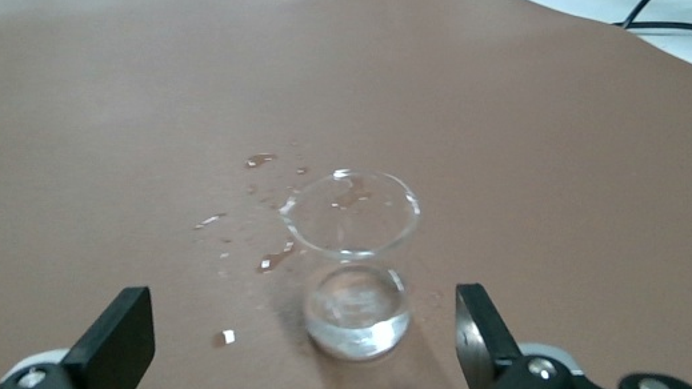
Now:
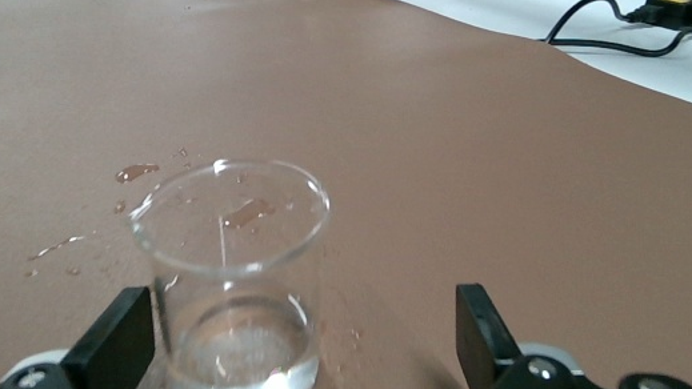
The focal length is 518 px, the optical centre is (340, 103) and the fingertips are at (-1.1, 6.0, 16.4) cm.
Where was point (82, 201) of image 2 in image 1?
[222, 185]
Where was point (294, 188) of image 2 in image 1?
[392, 192]
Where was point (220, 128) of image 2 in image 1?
[322, 120]
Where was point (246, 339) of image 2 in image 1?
[357, 295]
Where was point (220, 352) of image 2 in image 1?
[340, 303]
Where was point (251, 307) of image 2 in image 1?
[359, 272]
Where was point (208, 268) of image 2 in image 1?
[333, 252]
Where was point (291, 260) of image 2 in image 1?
[391, 248]
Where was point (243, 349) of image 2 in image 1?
[356, 303]
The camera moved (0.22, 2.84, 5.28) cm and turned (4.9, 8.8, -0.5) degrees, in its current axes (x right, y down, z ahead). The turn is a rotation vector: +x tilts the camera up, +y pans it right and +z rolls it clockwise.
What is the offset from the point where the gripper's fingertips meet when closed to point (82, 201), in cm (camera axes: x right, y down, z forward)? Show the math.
Same point in image 1: (222, 185)
Lens distortion: small
Corrected for the turn = (222, 185) rotated by (-4.9, -8.8, 0.5) degrees = (131, 235)
Shift in x = 131 - 82 = 49 px
Pixels from centre = 131 - 340 = -209 px
Depth = (focal length * move right - pixels from centre * move ahead) / shift = (518 * 0.22 - (-209) * 5.28) / 49 = (113.96 - (-1103.52)) / 49 = 1217.48 / 49 = 24.8 cm
Right of the camera ≈ -12.5 cm
Down from the camera ≈ 4.8 cm
From the fingertips = (right, down, depth) - fingertips = (-12.5, 4.8, 24.8) - (-1.1, 6.0, 16.4) = (-11.4, -1.2, 8.4) cm
Is that point where the fingertips would close? no
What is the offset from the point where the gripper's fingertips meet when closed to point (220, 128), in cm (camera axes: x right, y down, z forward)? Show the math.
Same point in image 1: (322, 120)
Lens distortion: small
Corrected for the turn = (322, 120) rotated by (-4.9, -8.8, 0.5) degrees = (240, 165)
Shift in y = 165 - 128 = 37 px
Pixels from centre = 165 - 103 = 62 px
Depth = (focal length * move down - pixels from centre * move ahead) / shift = (518 * 2.84 - 62 * 5.28) / 37 = (1471.12 - 327.36) / 37 = 1143.76 / 37 = 30.9 cm
Right of the camera = (x - centre x) * depth / focal length = (220 - 340) * 30.9 / 518 = -7.2 cm
Down from the camera = (y - centre y) * depth / focal length = (128 - 103) * 30.9 / 518 = 1.5 cm
From the fingertips = (right, down, depth) - fingertips = (-7.2, 1.5, 30.9) - (-1.1, 6.0, 16.4) = (-6.1, -4.5, 14.5) cm
Is that point where the fingertips would close? no
